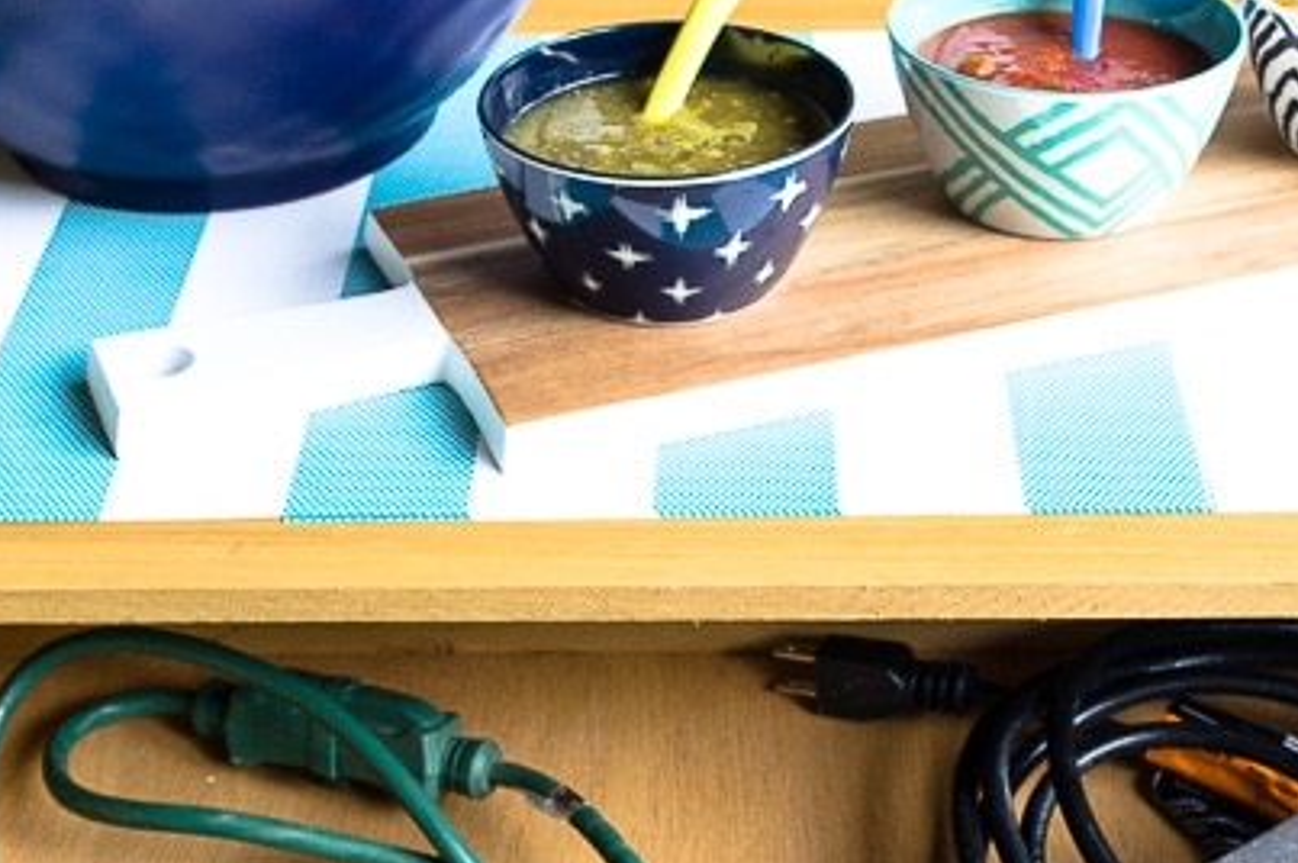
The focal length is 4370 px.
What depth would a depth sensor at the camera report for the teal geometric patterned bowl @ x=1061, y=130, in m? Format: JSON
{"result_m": 1.31}

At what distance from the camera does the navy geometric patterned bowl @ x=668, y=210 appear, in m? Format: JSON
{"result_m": 1.27}

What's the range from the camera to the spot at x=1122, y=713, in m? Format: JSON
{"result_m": 1.43}

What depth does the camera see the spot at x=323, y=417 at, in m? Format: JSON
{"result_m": 1.30}

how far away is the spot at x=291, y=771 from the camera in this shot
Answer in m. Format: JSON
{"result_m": 1.45}

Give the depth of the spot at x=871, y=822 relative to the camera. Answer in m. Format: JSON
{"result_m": 1.43}

